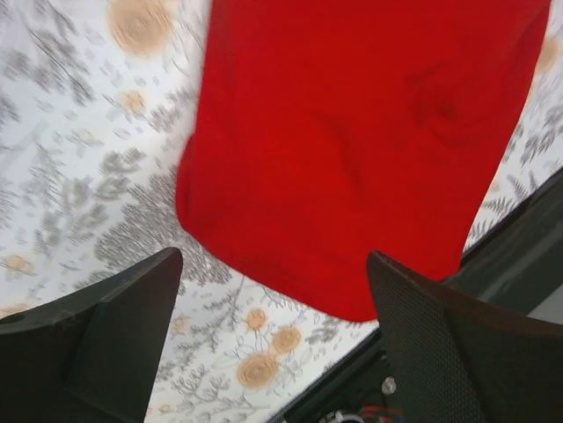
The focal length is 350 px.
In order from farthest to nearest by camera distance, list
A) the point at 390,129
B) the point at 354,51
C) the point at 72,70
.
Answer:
the point at 390,129 → the point at 354,51 → the point at 72,70

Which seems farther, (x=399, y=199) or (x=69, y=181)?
(x=399, y=199)

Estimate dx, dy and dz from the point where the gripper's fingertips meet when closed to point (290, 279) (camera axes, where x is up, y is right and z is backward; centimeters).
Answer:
(-4.0, 1.6, -15.9)

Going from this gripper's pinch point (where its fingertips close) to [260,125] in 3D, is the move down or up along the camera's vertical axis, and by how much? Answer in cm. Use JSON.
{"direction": "up", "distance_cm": 8.7}

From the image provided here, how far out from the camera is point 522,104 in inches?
12.60

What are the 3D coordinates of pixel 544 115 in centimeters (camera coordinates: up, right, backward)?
(9.8, 26.5, -33.4)

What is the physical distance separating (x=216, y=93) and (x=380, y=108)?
136 mm

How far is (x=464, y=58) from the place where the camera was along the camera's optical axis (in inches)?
11.54

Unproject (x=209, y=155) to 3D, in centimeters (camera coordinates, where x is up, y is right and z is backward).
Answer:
(4.5, -4.9, -26.3)

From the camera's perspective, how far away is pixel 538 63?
0.317 m

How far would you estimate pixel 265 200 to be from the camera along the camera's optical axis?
0.284m

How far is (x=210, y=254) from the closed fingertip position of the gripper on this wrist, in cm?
14.6

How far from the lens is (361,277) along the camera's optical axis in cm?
32.7

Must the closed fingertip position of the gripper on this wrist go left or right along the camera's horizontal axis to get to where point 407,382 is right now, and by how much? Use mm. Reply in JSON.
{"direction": "right", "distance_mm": 41}

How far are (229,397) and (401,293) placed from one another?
279mm

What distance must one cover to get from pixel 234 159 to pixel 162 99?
0.221 ft

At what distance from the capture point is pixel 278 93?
0.864ft

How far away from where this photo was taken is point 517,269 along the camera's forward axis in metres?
0.380

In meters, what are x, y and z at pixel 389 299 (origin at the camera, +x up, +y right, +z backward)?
(-0.029, 0.040, -0.119)

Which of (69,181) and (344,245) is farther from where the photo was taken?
(344,245)

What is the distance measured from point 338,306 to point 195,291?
0.135 m

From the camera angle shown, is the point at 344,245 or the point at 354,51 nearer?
the point at 354,51

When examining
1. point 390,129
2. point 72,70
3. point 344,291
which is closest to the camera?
point 72,70

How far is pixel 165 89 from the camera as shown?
24.4 cm

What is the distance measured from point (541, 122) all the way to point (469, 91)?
0.098m

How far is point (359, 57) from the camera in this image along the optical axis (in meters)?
0.272
